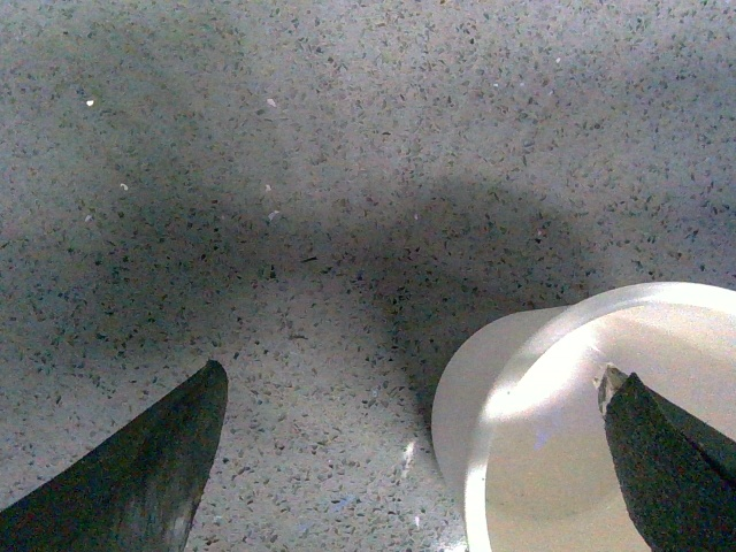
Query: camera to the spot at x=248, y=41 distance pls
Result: 7.6 inches
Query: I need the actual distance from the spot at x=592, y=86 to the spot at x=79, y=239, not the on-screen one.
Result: 8.6 inches
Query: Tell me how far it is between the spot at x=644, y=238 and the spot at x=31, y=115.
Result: 10.1 inches
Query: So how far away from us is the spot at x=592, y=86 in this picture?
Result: 7.6 inches
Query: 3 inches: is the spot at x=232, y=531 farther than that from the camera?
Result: yep
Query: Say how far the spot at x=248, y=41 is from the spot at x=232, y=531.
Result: 7.8 inches
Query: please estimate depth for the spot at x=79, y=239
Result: 7.1 inches
